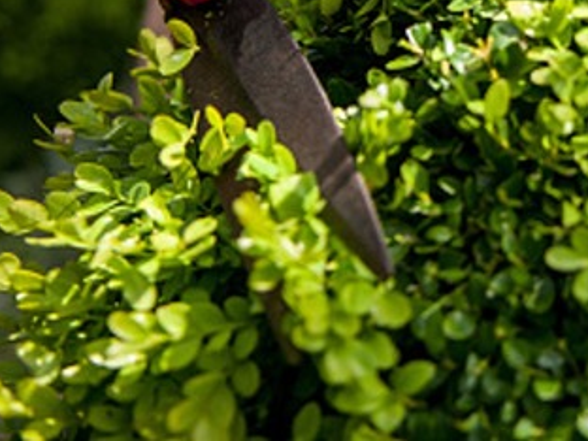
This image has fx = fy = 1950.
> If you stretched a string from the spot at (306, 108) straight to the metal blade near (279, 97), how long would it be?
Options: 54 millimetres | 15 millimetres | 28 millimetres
15 millimetres
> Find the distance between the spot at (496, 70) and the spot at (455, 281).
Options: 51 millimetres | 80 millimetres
80 millimetres
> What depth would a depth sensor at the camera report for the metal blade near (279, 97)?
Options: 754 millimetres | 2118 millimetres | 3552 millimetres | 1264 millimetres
754 millimetres
